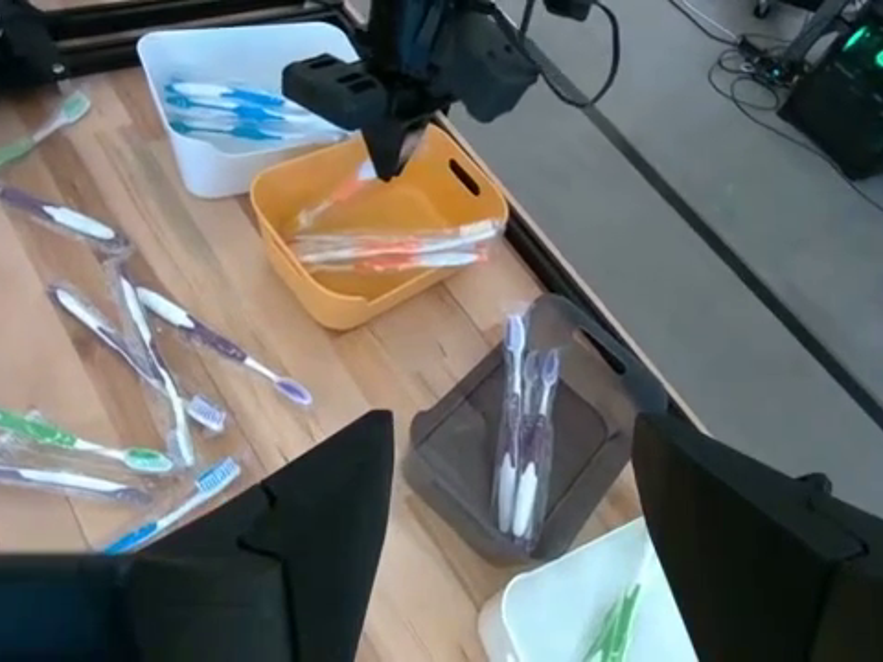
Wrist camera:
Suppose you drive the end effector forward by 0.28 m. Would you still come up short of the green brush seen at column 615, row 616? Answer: No.
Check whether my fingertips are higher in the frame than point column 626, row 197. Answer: No.
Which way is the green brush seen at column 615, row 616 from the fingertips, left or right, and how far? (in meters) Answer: Right: 0.098 m.
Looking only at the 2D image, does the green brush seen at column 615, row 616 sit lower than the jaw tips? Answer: Yes.
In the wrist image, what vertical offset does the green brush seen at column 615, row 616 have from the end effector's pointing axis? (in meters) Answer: Down: 0.275 m.
